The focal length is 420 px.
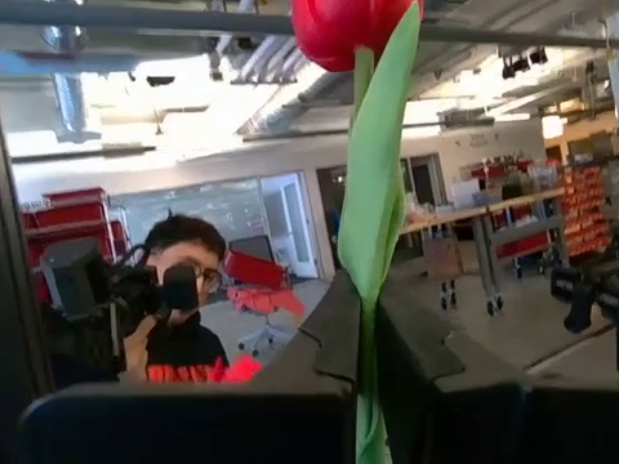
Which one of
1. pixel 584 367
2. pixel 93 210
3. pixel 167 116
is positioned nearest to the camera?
pixel 584 367

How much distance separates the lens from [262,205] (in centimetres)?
595.4

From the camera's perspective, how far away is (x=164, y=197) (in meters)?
5.46

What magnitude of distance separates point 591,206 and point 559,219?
1.849 ft

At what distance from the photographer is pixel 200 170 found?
5651mm

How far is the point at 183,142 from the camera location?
548.1 centimetres

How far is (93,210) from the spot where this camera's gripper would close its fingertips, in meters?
4.73

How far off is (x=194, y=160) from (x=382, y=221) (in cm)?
582.2

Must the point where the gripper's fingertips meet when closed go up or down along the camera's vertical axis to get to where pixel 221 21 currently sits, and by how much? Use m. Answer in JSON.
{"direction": "up", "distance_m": 1.415}

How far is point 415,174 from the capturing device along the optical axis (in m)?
5.56

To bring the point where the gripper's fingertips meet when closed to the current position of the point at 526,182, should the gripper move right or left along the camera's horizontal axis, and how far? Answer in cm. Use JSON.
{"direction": "right", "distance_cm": 245.5}

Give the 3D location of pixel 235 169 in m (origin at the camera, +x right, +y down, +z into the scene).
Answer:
(-1.027, -0.869, 5.794)

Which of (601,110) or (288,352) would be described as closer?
(288,352)

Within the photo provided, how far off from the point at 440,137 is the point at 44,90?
4730mm

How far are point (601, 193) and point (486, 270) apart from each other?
6.443 ft

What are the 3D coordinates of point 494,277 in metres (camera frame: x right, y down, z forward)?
(1.885, 0.465, 4.216)

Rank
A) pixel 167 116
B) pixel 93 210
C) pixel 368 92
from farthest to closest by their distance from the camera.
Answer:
pixel 167 116 > pixel 93 210 > pixel 368 92

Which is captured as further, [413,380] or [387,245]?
[387,245]

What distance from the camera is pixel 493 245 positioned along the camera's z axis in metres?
4.26

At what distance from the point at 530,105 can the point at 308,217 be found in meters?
3.44

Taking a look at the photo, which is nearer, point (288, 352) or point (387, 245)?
point (288, 352)

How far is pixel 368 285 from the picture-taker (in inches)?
3.69

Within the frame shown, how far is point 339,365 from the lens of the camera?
0.06 metres

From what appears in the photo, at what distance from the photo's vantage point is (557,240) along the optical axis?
4688mm

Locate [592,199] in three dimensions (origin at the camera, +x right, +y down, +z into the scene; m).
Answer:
(3.333, -0.388, 4.830)

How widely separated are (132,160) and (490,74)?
4.90m

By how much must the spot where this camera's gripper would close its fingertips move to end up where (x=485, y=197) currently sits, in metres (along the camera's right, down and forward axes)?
(1.877, -0.385, 4.329)
